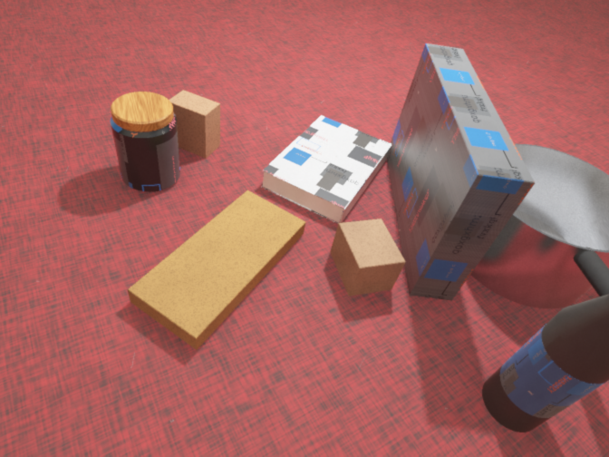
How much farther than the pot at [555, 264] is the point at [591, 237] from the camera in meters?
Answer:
0.116
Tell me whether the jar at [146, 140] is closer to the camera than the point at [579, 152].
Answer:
Yes
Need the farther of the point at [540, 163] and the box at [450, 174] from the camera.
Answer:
point at [540, 163]
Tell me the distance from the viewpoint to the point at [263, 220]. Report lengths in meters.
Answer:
0.551
